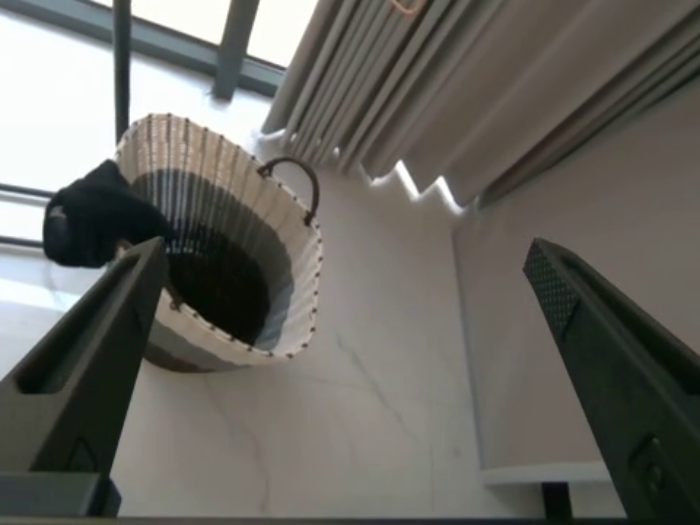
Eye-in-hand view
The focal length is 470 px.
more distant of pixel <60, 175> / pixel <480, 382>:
pixel <480, 382>
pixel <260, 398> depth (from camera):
117 centimetres
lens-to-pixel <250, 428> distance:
114 centimetres
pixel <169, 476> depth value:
104 centimetres
